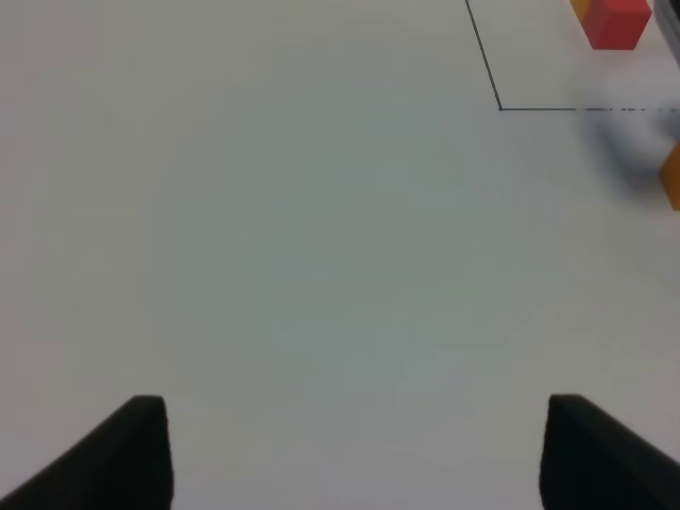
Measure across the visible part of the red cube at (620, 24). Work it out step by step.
Actual span ≈ 5.6 cm
Endpoints: (583, 24), (645, 24)
Span in pixels = 645 − 583 = 62 px
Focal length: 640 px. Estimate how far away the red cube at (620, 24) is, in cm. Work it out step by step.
Depth = focal length × actual span ÷ span in pixels = 640 × 5.6 ÷ 62 = 57.8 cm
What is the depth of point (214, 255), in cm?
42.2
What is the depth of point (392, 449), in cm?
35.0
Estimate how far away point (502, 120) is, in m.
0.53
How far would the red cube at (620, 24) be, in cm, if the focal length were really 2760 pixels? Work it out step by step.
Depth = focal length × actual span ÷ span in pixels = 2760 × 5.6 ÷ 62 = 249.3 cm
